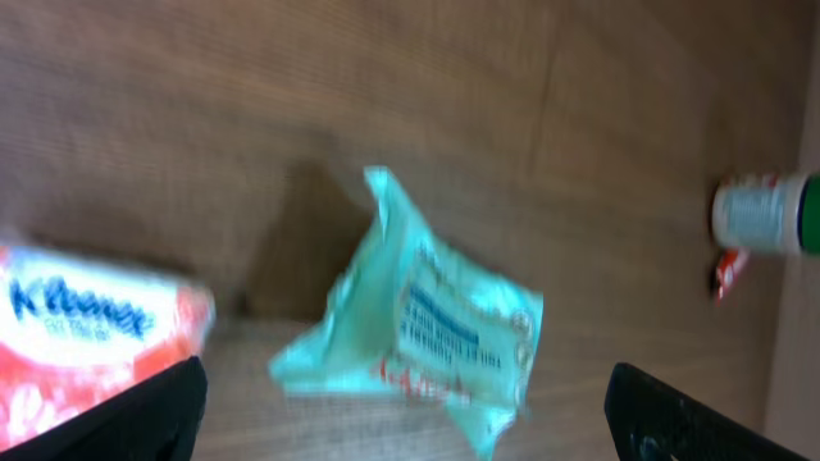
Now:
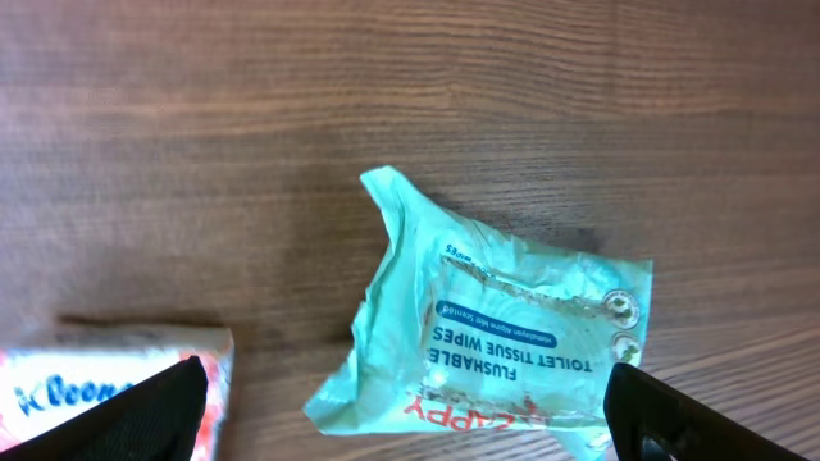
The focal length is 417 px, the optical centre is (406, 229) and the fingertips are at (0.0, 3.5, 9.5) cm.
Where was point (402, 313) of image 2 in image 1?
[384, 287]
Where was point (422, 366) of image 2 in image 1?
[394, 333]
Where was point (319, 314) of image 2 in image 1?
[285, 288]
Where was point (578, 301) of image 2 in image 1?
[496, 312]
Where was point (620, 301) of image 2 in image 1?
[523, 319]
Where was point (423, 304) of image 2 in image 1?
[401, 284]
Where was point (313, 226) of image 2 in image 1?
[299, 208]
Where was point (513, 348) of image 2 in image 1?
[451, 338]
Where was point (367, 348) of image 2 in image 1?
[343, 312]
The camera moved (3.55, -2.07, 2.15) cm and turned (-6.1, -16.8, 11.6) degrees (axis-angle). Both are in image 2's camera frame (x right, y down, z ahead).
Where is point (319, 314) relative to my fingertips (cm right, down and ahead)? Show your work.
Same point in image 1: (285, 288)
Lens distortion: small
Without the rotation = (285, 288) rotated by (6.1, 16.8, -11.6) degrees = (420, 252)
Parallax in x = 420 - 319 = 101 px
Pixels from centre = 420 - 406 = 14 px
Depth = (focal length * move right - pixels from centre * move ahead) / parallax = (417 * 3.55 - 14 * 2.15) / 101 = (1480.35 - 30.1) / 101 = 1450.25 / 101 = 14.4 cm
Right of the camera = (x - centre x) * depth / focal length = (319 - 406) * 14.4 / 417 = -3.0 cm
Down from the camera = (y - centre y) * depth / focal length = (314 - 229) * 14.4 / 417 = 2.9 cm
Offset = (right, down, depth) - fingertips = (-3.0, 2.9, 14.4) - (0.0, 3.5, 9.5) = (-3.0, -0.6, 4.9) cm
Between the fingers? no
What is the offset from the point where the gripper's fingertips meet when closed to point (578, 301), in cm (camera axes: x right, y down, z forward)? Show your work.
Same point in image 1: (496, 312)
Lens distortion: small
Without the rotation = (496, 312) rotated by (6.1, 16.8, -11.6) degrees = (646, 239)
Parallax in x = 646 - 578 = 68 px
Pixels from centre = 646 - 406 = 240 px
Depth = (focal length * move right - pixels from centre * move ahead) / parallax = (417 * 3.55 - 240 * 2.15) / 68 = (1480.35 - 516) / 68 = 964.35 / 68 = 14.2 cm
Right of the camera = (x - centre x) * depth / focal length = (578 - 406) * 14.2 / 417 = 5.9 cm
Down from the camera = (y - centre y) * depth / focal length = (301 - 229) * 14.2 / 417 = 2.5 cm
Offset = (right, down, depth) - fingertips = (5.9, 2.5, 14.2) - (0.0, 3.5, 9.5) = (5.9, -1.0, 4.7) cm
Between the fingers? no
